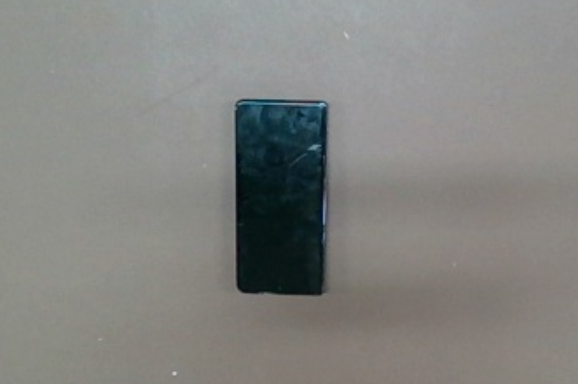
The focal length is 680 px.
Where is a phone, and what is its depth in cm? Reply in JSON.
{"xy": [282, 135], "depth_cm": 52.8}
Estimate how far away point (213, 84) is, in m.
0.525
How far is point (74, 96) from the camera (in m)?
0.525
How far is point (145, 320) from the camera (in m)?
0.569
